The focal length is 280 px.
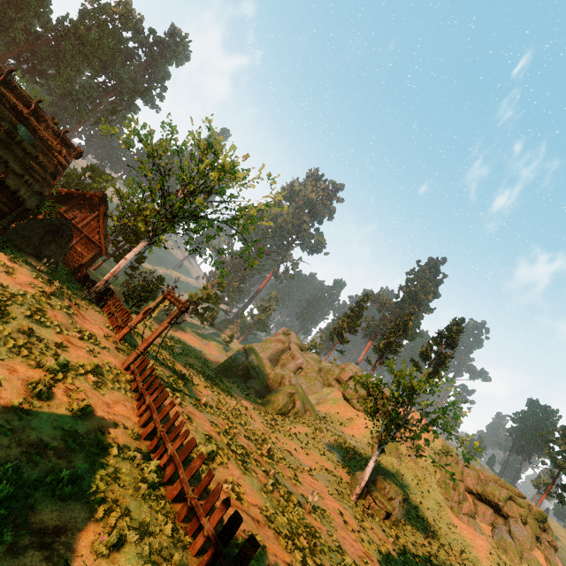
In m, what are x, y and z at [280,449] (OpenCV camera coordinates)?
(-0.15, 11.34, 19.25)

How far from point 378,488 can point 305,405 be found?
13.8 meters

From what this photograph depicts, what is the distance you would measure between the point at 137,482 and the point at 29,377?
4.70 m

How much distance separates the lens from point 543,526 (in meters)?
28.7

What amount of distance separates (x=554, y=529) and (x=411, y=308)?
163 ft

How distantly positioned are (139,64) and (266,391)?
273 ft

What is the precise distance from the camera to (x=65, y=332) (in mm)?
11367

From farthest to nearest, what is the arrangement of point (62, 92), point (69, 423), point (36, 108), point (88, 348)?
1. point (62, 92)
2. point (36, 108)
3. point (88, 348)
4. point (69, 423)

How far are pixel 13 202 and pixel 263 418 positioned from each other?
945 inches

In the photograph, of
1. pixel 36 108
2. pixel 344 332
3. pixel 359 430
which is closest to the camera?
pixel 36 108

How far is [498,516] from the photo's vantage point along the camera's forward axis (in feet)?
94.1

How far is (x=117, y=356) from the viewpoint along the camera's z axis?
41.1 feet

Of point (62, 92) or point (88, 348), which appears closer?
point (88, 348)

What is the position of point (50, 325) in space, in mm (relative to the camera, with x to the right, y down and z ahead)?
(-9190, 1698, 11203)

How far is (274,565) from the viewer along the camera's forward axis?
24.7ft

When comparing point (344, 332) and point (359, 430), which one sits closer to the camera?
point (359, 430)

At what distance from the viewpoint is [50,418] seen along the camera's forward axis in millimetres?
7461

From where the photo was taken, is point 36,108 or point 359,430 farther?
point 359,430

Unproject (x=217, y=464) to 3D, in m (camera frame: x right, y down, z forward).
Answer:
(-2.51, 6.92, 10.78)

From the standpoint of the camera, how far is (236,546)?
7223 millimetres

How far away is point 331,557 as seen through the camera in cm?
1016

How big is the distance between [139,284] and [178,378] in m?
23.2

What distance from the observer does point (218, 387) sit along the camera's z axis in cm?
2558
